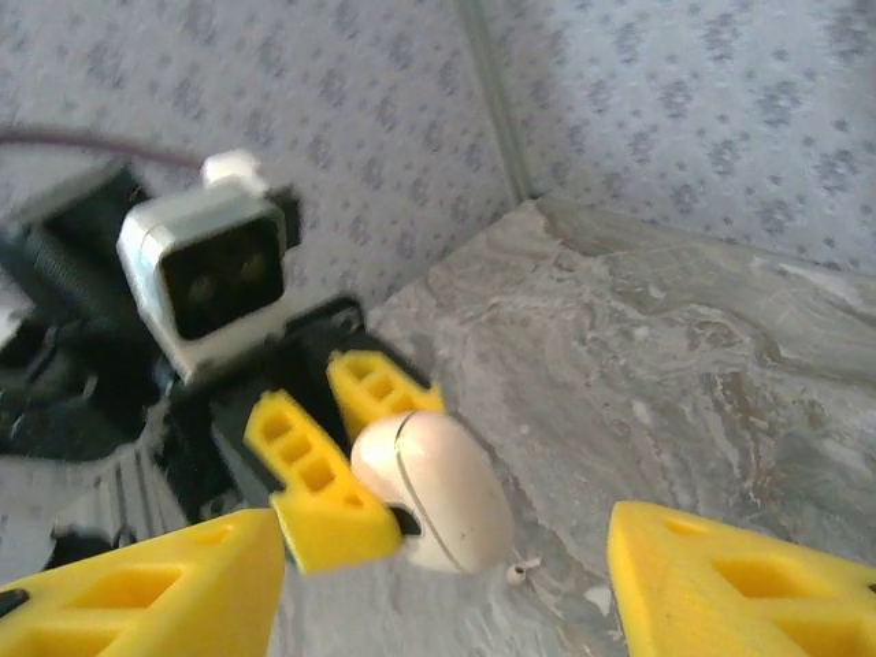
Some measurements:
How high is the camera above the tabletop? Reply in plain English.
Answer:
The camera is at 16.5 inches.
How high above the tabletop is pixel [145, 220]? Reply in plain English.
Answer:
It's 15.1 inches up.
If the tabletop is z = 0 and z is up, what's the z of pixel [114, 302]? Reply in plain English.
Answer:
It's 13.5 inches up.
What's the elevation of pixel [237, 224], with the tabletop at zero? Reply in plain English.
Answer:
Its height is 14.6 inches.
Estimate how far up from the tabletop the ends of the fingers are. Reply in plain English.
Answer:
I'd estimate 13.3 inches.
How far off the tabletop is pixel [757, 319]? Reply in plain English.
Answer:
It's 0.0 inches up.
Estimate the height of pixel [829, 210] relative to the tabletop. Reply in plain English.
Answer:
Its height is 2.1 inches.
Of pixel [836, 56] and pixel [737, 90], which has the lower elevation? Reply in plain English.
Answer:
It's pixel [737, 90].
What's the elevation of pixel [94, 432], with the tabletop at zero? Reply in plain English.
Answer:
Its height is 11.2 inches.
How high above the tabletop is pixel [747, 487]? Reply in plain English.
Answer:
It's 0.0 inches up.
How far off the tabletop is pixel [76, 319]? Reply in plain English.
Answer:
Its height is 13.3 inches.
